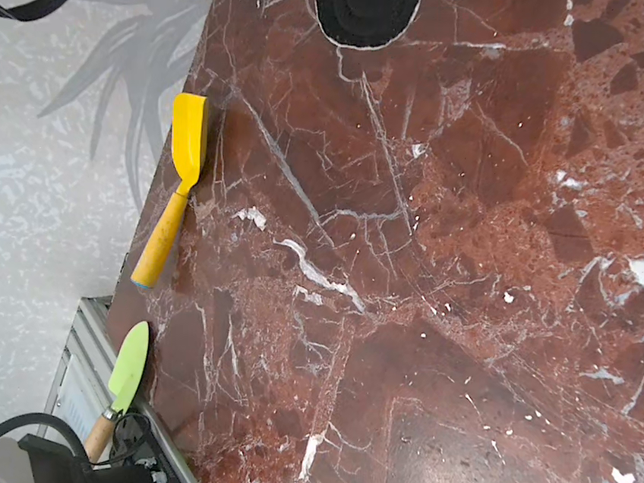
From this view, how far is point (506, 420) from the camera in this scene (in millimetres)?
286

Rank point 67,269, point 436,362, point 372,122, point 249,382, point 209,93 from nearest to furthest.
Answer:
point 436,362
point 372,122
point 249,382
point 209,93
point 67,269

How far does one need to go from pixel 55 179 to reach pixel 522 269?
0.597 m

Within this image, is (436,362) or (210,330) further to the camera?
(210,330)

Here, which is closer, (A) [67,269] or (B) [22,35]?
(B) [22,35]

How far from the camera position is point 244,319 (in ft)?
1.582

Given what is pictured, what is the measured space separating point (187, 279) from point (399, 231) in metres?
0.283

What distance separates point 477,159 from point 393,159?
2.84 inches

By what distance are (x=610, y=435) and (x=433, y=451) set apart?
0.110m

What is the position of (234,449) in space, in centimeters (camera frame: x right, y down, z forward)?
(-7.7, 17.5, 46.0)

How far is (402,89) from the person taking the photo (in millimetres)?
389

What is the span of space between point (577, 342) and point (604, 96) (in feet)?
0.425

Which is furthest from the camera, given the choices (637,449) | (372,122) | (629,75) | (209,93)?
(209,93)

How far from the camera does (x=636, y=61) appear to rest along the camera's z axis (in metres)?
0.269

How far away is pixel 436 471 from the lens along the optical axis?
31.3cm

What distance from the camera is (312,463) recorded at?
391 mm

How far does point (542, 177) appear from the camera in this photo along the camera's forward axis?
29.6cm

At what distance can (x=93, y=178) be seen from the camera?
27.72 inches

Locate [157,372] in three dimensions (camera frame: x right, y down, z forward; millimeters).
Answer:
(-178, 136, 579)

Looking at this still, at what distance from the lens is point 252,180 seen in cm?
50.8

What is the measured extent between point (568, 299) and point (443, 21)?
0.684 feet

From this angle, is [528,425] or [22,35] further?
[22,35]

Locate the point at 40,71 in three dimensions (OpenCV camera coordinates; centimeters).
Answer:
(-31.7, -17.8, 63.1)
